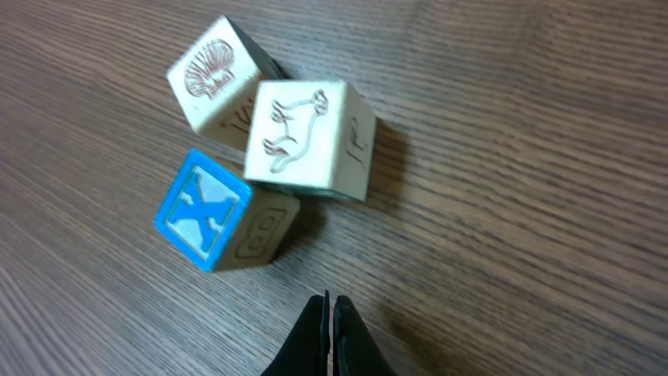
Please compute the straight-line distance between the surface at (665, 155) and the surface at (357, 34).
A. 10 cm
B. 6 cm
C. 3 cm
A
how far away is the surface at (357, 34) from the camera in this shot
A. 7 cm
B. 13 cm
B
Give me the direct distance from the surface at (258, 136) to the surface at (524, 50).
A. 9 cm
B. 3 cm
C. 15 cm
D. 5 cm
A
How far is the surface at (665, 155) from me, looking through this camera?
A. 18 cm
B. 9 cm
B
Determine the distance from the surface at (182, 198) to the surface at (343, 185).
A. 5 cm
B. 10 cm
A
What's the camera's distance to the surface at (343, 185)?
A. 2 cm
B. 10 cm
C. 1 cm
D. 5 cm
B
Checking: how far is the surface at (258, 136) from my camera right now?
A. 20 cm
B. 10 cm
B
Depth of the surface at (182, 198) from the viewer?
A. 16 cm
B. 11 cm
B
